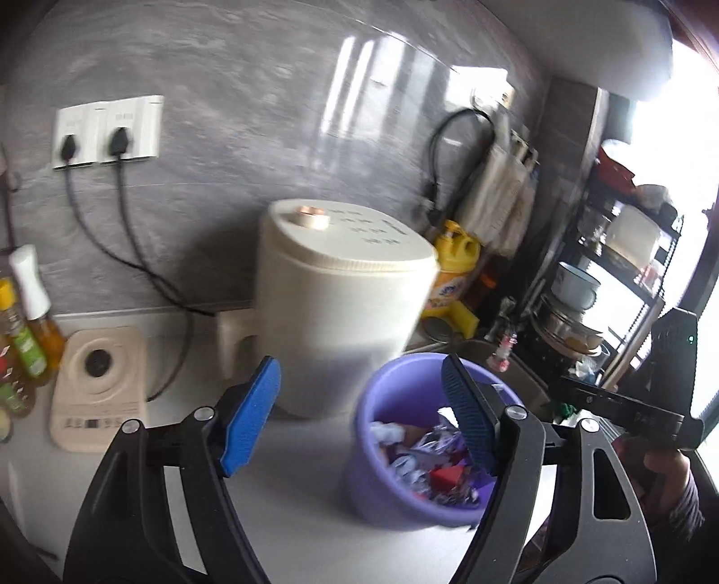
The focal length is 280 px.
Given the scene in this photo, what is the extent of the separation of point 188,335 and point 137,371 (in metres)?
0.130

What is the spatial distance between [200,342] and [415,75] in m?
0.593

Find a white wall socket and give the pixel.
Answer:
(108,133)

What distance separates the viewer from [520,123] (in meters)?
0.534

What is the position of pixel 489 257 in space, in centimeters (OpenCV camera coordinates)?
(36.2, -8.7, 70.2)

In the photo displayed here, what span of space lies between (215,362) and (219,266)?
0.512 ft

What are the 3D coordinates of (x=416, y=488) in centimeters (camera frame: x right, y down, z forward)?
(5.5, 18.8, 20.7)

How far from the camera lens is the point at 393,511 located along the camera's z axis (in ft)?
0.607

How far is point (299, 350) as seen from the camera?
284 millimetres

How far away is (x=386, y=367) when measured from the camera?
263mm

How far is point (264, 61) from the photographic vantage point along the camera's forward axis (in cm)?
26.1

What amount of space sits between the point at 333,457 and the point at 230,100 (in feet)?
1.619

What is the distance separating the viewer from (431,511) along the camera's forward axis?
0.143 meters

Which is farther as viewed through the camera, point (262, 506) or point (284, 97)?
point (284, 97)

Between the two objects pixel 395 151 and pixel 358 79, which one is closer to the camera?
pixel 358 79

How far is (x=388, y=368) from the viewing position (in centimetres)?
26.2

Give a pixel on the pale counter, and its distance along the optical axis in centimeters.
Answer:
(310, 508), 24.7 centimeters

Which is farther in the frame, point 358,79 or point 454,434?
point 358,79

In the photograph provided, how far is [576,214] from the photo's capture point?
505mm
